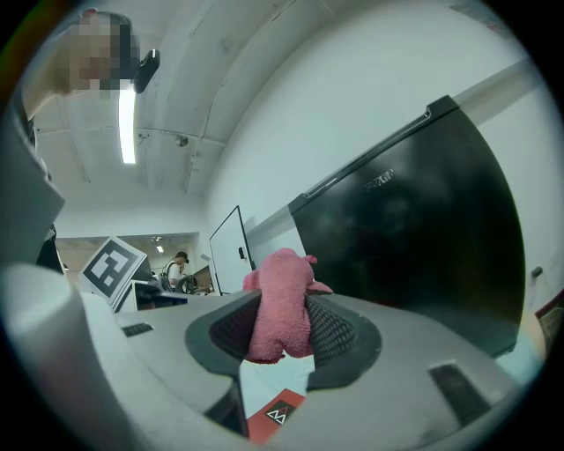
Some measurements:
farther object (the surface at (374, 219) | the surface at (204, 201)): The surface at (204, 201)
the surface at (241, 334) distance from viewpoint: 7cm
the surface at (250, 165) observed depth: 133cm
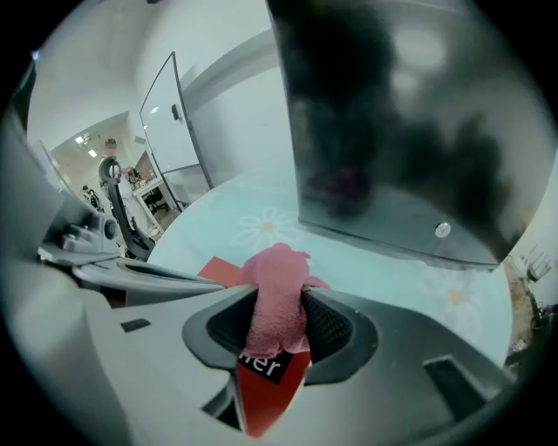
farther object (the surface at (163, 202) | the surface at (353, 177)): The surface at (163, 202)
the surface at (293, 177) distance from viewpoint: 47cm
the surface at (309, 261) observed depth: 19cm
